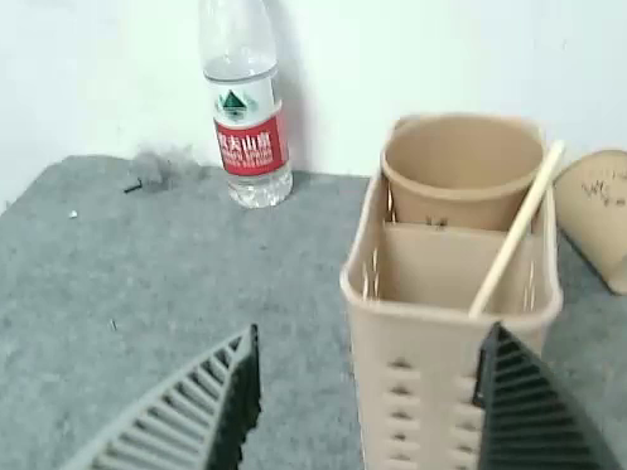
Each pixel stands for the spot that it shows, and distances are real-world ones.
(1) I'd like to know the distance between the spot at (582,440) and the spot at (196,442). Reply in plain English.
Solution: distance from the spot at (582,440) to the spot at (196,442) is roughly 2.3in
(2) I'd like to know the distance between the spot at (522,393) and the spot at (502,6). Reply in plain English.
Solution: distance from the spot at (522,393) to the spot at (502,6) is roughly 17.5in
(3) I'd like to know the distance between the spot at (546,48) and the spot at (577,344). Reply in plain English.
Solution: distance from the spot at (546,48) to the spot at (577,344) is roughly 9.7in
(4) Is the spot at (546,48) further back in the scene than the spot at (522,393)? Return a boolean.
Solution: True
